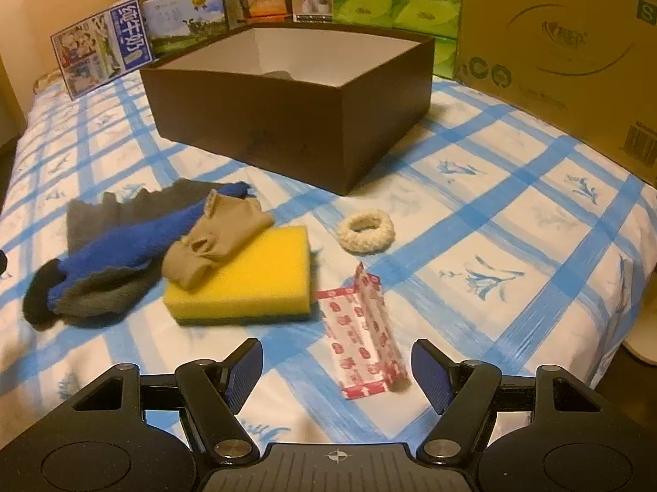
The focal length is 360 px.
### If a cover slid in from the right edge of the image, would the beige stocking be hidden after or before the red-patterned packet at pixel x=362, y=336?
after

### With pixel x growing to the right, is the x of the yellow sponge minus the x of the cream scrunchie positive or negative?
negative

### Moving the beige stocking only sideways to close the gap with the cream scrunchie, does it go left or right?
right

### Sorting the beige stocking and the red-patterned packet at pixel x=362, y=336 by pixel row counted from the top, largest first, which ends up first in the list: the red-patterned packet at pixel x=362, y=336 or the beige stocking?
the red-patterned packet

